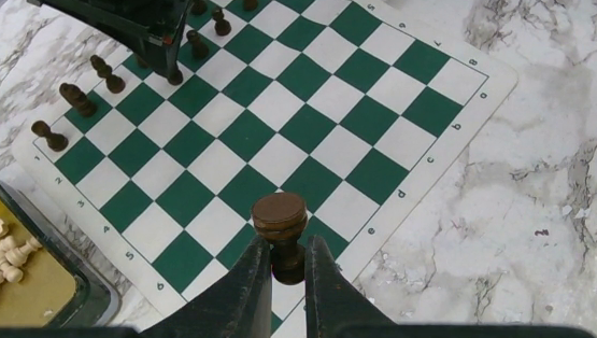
Is the spot at pixel (364, 163) at a shallower depth than the spot at pixel (391, 296)?
a) No b) Yes
Answer: a) No
If I'm looking through this camera, how far away is the spot at pixel (197, 157)?
a) 16 in b) 8 in
Answer: a) 16 in
quick check: the spot at pixel (9, 42) or the spot at pixel (402, 174) closer to cam?
a) the spot at pixel (9, 42) b) the spot at pixel (402, 174)
Answer: b) the spot at pixel (402, 174)
Let me know the depth of the spot at pixel (478, 74).
a) 15 in b) 22 in
Answer: a) 15 in
What depth would a depth sensor at the camera report for the spot at pixel (159, 270)?
a) 7 in b) 10 in c) 21 in d) 14 in
Answer: d) 14 in
